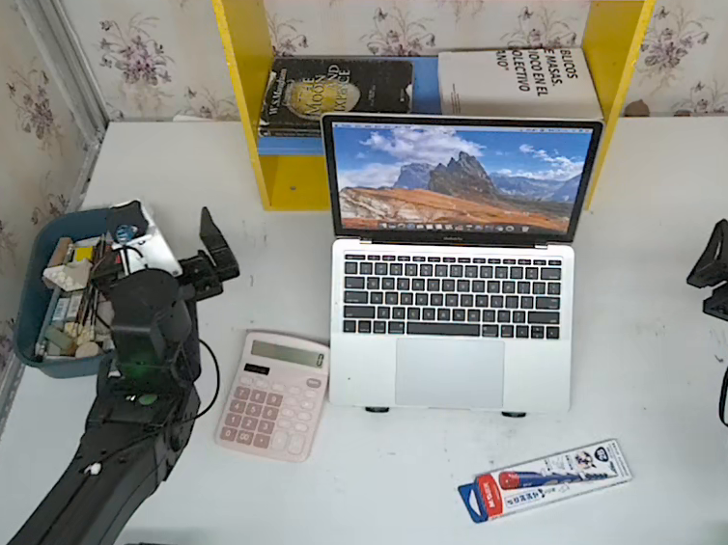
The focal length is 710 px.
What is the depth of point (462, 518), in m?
0.820
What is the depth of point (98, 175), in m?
1.156
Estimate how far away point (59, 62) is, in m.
1.132
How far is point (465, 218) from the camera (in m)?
0.855
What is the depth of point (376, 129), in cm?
76.2
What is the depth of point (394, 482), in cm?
84.4
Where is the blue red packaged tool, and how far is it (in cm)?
(567, 474), 83.6 cm
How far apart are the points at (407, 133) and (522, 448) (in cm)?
42.0
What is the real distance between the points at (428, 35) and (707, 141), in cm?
54.1
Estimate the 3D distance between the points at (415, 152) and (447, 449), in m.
0.375
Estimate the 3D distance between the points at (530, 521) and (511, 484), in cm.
4.4
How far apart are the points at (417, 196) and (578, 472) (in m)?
0.380
